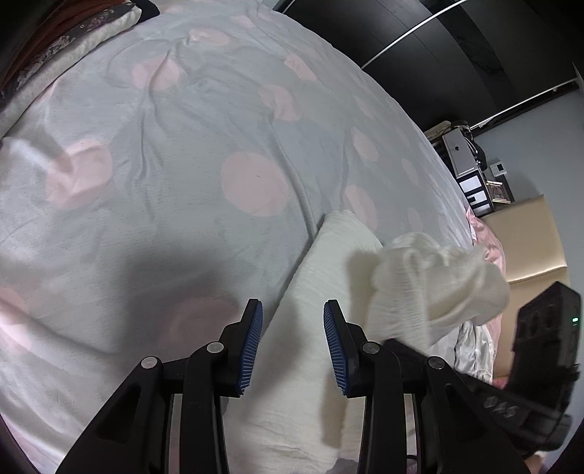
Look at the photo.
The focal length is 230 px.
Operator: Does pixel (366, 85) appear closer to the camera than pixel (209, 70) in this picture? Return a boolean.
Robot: False
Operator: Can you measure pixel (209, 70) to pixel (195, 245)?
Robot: Around 0.225 m.
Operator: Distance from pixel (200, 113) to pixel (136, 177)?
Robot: Around 0.096 m.
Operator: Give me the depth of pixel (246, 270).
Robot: Around 0.179 m.
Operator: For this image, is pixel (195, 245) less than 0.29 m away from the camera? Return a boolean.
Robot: True
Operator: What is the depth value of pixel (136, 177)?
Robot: Around 0.140 m.
